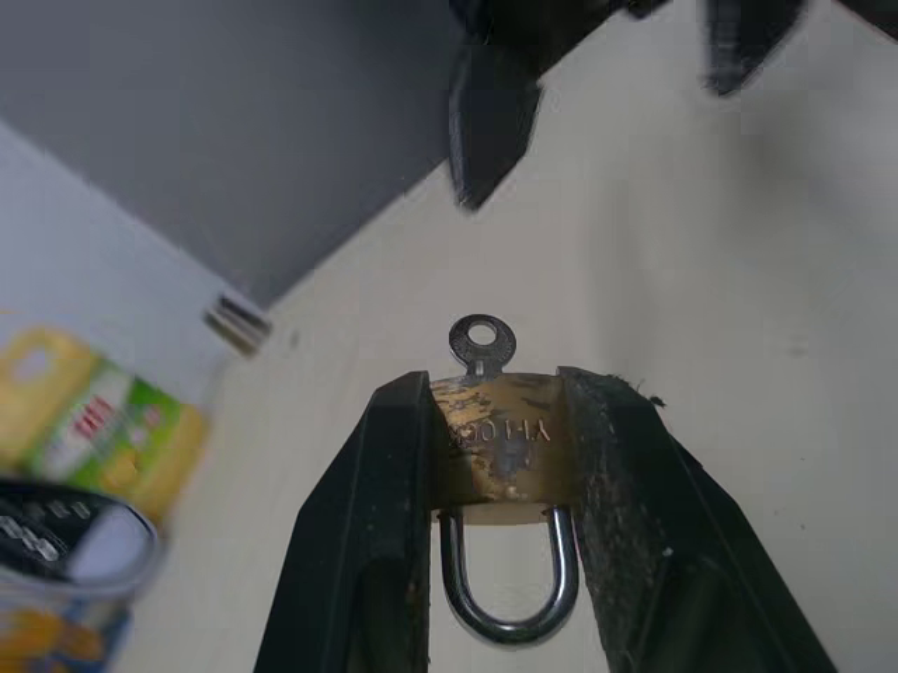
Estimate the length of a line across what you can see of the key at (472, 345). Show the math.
True span ≈ 1.4 cm
Endpoints: (449, 345), (515, 345)
Apparent span = 515 - 449 = 66 px
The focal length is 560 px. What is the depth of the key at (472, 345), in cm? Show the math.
Distance = focal length · true span / apparent span = 560 · 1.4 / 66 = 11.9 cm
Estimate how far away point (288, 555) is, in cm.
6.1
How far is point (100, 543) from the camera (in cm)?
48.6
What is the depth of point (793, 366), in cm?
17.2
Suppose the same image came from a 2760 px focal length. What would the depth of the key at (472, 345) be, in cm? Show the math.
Distance = focal length · true span / apparent span = 2760 · 1.4 / 66 = 58.5 cm
